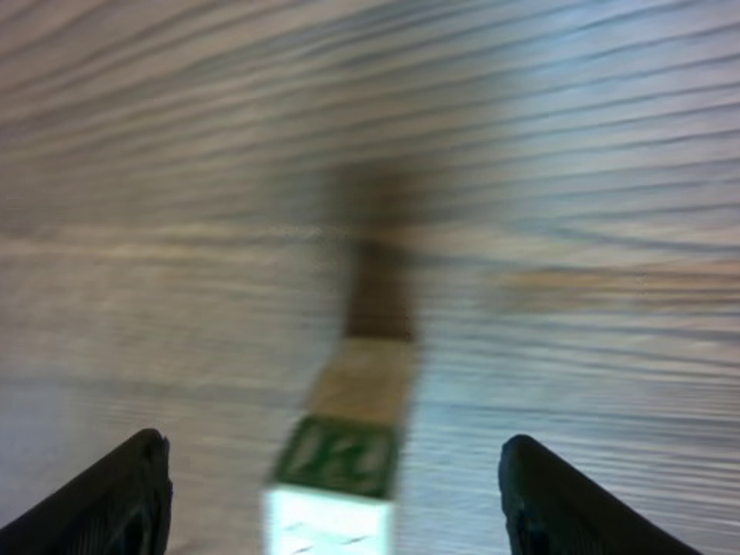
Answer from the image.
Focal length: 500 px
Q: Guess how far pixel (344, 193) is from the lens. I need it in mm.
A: 182
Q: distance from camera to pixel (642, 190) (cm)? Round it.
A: 17
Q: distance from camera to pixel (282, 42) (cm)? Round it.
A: 17
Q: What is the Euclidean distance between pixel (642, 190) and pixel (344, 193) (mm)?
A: 99
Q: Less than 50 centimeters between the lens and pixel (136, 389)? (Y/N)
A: Y
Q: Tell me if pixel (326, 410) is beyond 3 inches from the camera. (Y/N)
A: Y
